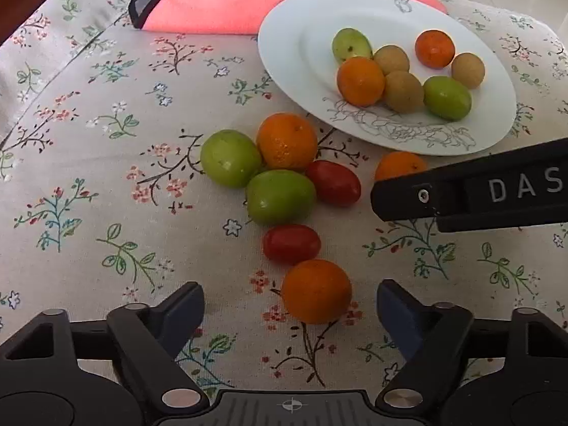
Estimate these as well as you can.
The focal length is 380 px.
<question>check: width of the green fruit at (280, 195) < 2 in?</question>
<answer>yep</answer>
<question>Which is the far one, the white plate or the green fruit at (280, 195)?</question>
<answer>the white plate</answer>
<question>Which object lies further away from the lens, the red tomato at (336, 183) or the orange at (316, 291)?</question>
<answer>the red tomato</answer>
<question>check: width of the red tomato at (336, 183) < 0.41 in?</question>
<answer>nope</answer>
